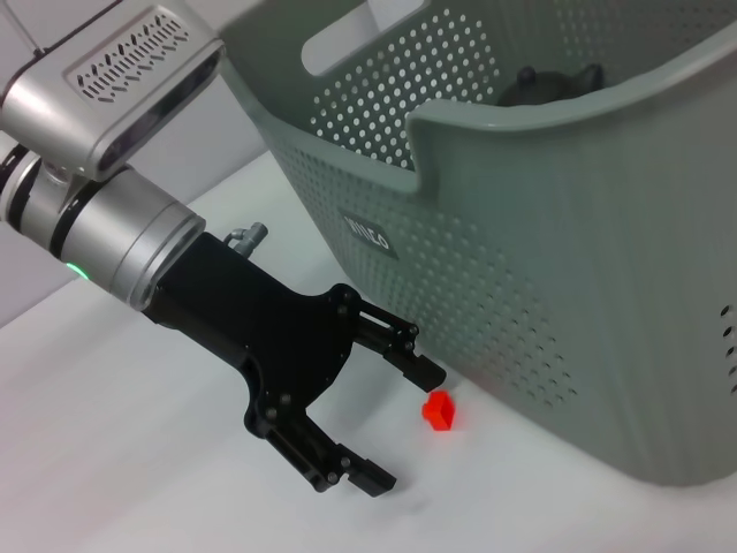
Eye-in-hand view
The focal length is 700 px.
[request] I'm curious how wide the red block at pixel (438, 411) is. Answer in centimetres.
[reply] 1.9 cm
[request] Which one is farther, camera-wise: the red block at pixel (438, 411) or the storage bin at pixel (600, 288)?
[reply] The red block
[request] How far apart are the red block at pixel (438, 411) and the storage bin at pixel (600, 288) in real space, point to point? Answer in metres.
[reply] 0.171 m
